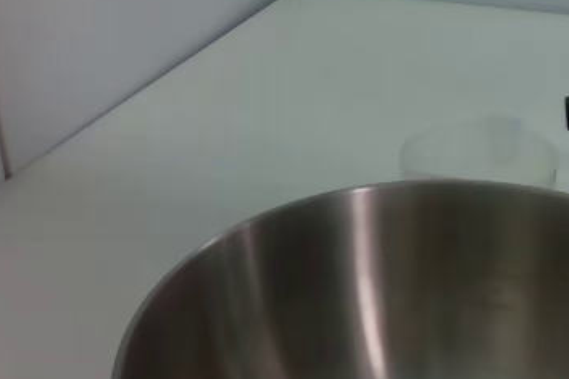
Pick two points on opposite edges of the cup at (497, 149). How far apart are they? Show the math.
True span ≈ 9.3 cm
Edges: (406, 143), (558, 154)
Span in the image = √((558 − 406)² + (154 − 143)²) = 152 px
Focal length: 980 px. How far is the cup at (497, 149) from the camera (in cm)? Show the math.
Distance = focal length × true span / span in the image = 980 × 9.3 / 152 = 60.0 cm
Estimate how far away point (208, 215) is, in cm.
56.1
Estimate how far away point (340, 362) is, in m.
0.401
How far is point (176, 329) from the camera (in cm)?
34.6
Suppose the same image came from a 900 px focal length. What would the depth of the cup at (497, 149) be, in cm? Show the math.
Distance = focal length × true span / span in the image = 900 × 9.3 / 152 = 55.1 cm
